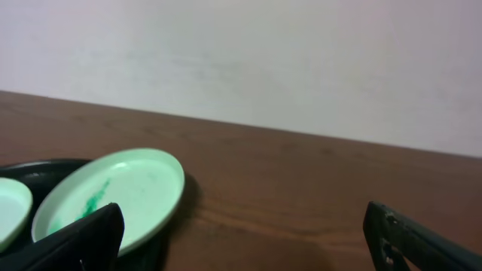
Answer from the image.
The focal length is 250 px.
> Measure the gap from the fingertips to the black rectangular tray at pixel (41,174). Answer in millimeters. No need to be exact.
438
